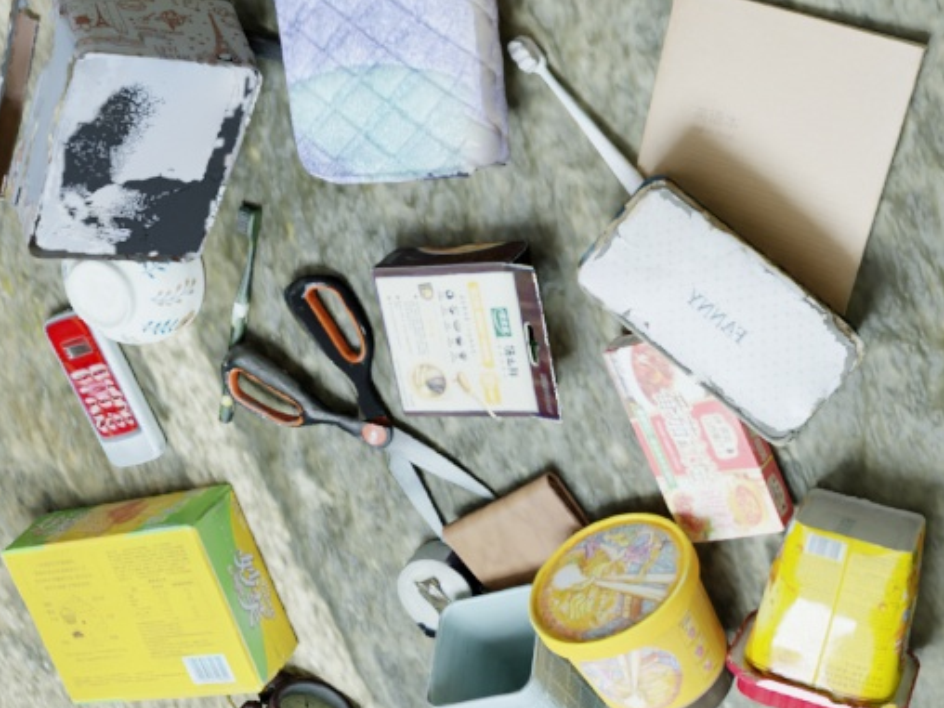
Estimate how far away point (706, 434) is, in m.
1.11
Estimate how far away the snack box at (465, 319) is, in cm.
115.5
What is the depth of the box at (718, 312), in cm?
103.7
